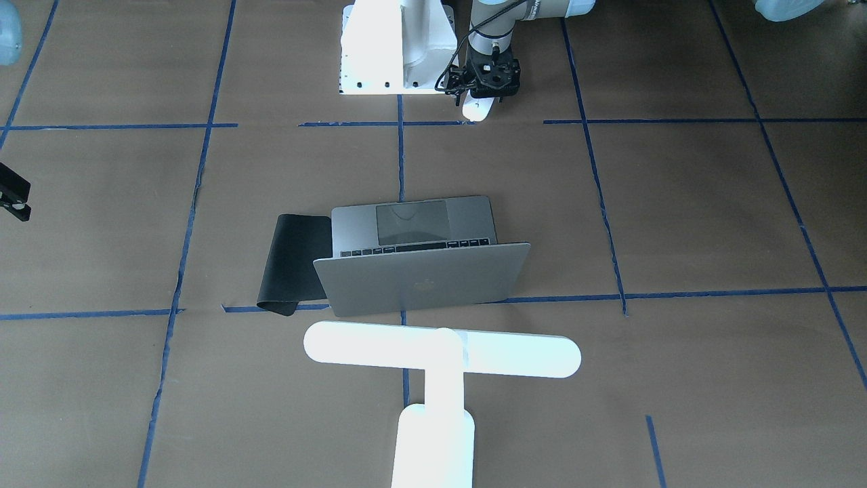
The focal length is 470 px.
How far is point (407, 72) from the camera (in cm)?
102.0
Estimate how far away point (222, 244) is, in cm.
86.7
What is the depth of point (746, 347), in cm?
83.0
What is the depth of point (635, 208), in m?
0.937
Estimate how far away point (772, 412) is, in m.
0.782
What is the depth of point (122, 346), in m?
0.782
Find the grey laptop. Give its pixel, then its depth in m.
(387, 259), 0.650 m
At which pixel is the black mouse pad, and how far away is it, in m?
(290, 277), 0.839 m
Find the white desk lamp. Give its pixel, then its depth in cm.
(434, 444), 42.3 cm
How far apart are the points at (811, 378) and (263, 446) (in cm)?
93.2
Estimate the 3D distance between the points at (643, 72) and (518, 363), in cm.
90.3
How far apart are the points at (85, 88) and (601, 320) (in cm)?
115.9
